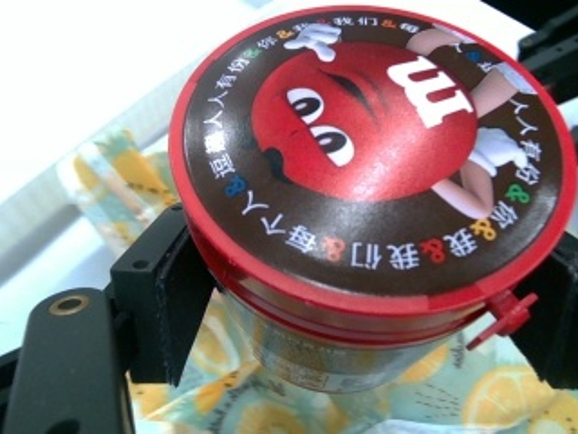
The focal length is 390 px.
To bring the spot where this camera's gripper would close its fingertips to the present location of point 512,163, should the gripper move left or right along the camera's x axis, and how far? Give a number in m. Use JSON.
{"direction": "right", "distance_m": 0.023}

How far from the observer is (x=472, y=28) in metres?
0.41

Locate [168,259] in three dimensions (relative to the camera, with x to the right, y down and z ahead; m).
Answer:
(-0.023, 0.008, 0.077)

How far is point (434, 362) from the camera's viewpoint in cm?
16.9

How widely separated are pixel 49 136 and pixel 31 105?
0.091 feet

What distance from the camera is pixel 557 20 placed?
0.23 metres

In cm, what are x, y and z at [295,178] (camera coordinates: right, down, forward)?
(0.1, -0.6, 6.3)

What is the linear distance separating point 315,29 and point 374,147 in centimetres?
3.3

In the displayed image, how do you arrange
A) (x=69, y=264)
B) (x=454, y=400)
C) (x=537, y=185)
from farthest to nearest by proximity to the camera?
1. (x=69, y=264)
2. (x=454, y=400)
3. (x=537, y=185)

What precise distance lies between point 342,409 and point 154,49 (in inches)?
10.79

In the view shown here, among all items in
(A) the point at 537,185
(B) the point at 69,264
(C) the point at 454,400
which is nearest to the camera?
(A) the point at 537,185

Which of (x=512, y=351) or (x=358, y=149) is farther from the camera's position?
(x=512, y=351)

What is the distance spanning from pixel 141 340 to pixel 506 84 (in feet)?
0.28

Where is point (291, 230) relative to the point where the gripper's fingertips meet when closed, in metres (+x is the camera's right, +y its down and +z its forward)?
(-0.014, 0.000, -0.052)

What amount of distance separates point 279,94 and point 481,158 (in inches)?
1.46

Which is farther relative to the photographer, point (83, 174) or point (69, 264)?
point (69, 264)

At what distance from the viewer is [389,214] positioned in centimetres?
6.0

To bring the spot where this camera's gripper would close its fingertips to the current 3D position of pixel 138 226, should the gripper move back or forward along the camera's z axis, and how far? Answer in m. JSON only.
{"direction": "forward", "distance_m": 0.054}

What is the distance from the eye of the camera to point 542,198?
61mm

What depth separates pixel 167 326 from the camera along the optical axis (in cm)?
7.5

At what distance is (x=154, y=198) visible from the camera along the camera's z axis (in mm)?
169

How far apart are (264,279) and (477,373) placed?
5.87 inches

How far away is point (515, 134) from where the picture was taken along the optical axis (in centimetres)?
6.7

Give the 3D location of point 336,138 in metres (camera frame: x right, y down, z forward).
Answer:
(0.008, -0.013, 0.067)

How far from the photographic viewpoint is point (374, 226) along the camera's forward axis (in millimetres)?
59

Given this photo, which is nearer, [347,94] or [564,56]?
[347,94]

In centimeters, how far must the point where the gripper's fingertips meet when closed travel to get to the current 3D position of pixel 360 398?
9.4
